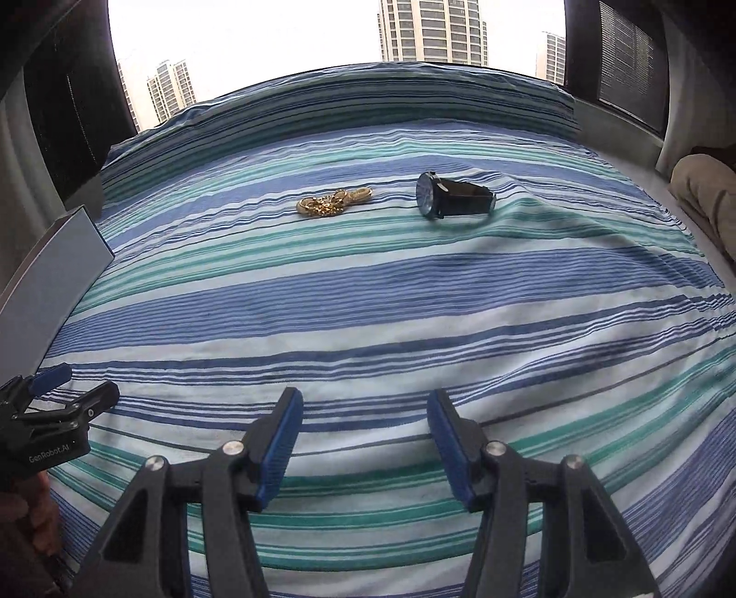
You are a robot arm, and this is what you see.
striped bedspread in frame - Yes.
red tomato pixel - Not visible.
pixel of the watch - column 453, row 199
